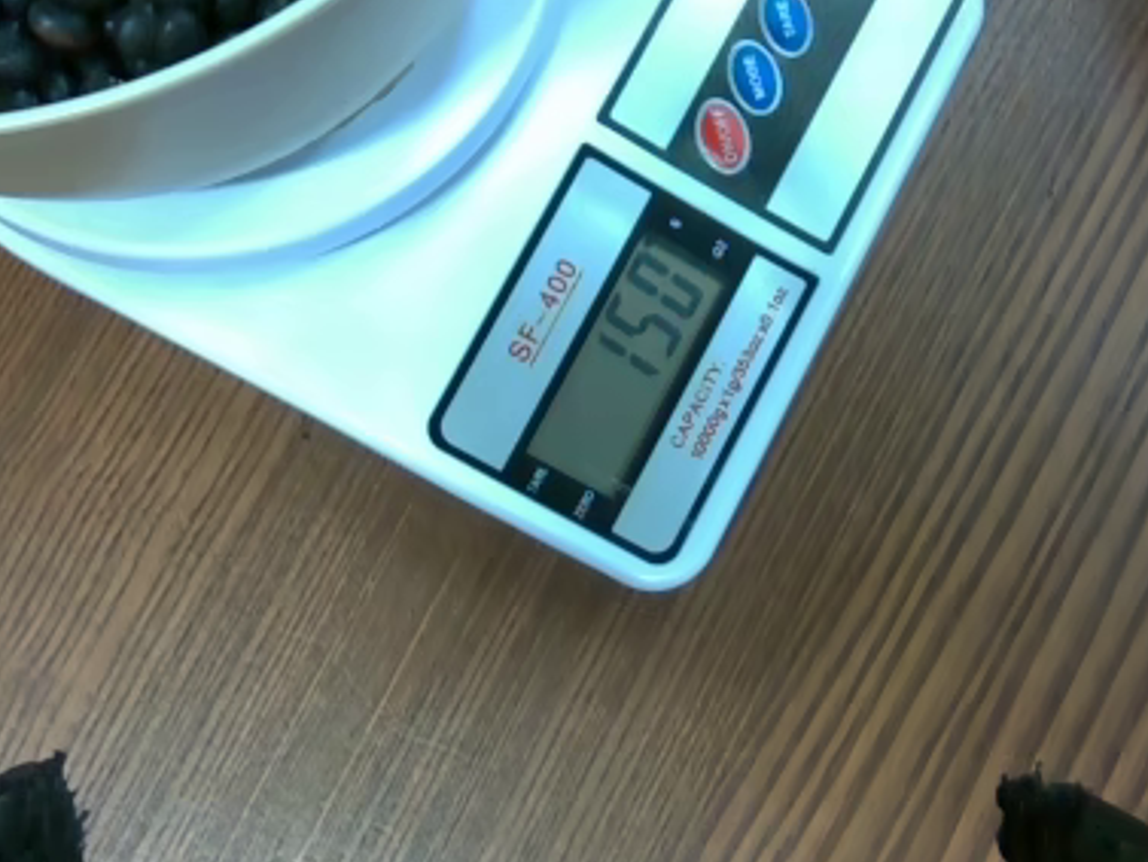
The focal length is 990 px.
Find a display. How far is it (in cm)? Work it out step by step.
Position in the image: (644, 333)
Opposite edges: (572, 476), (687, 258)
Size in the image = √((687 - 572)² + (476 - 258)²) = 246 px
Real size ≈ 5.1 cm
Distance = focal length × real size / size in the image = 990 × 5.1 / 246 = 20.5 cm
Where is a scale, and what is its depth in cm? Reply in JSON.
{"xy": [531, 275], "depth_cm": 19.8}
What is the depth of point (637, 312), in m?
0.200
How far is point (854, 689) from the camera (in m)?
0.214
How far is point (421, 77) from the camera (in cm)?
18.4
